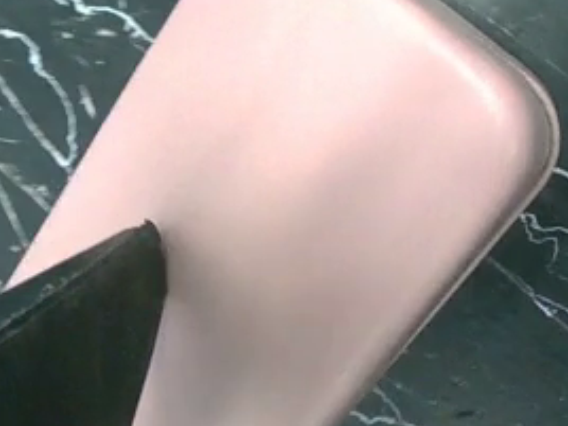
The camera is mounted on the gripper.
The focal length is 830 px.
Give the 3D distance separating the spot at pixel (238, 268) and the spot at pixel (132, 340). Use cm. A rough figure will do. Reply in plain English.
The 3D distance between the spot at pixel (238, 268) and the spot at pixel (132, 340) comes to 2 centimetres.

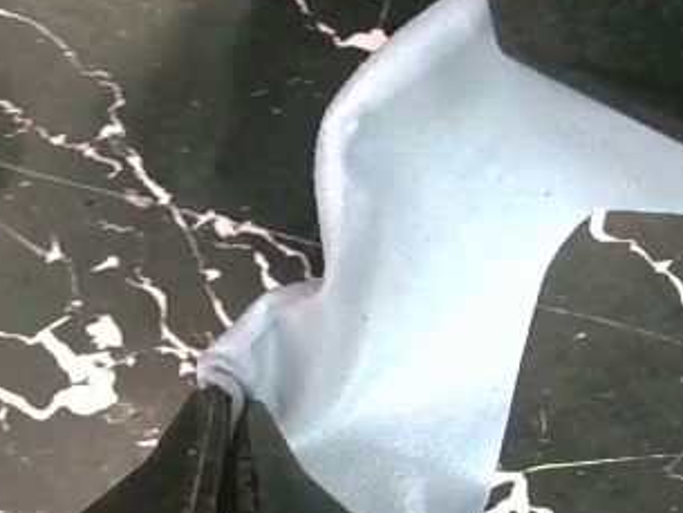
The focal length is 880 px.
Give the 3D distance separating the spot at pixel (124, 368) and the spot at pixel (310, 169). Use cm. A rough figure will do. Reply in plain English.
The 3D distance between the spot at pixel (124, 368) and the spot at pixel (310, 169) comes to 6 centimetres.

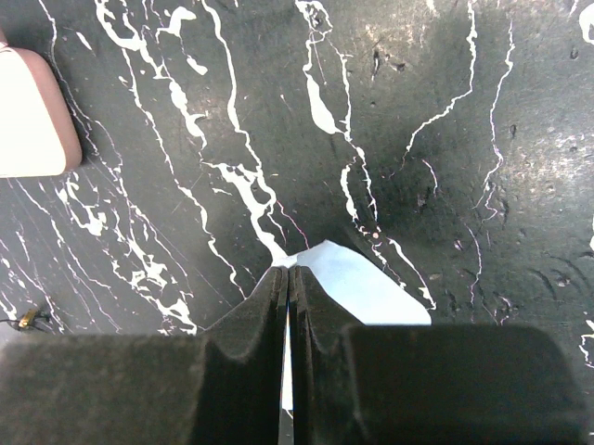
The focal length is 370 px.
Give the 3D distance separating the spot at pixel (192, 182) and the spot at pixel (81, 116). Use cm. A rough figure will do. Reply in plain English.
The 3D distance between the spot at pixel (192, 182) and the spot at pixel (81, 116) comes to 8 centimetres.

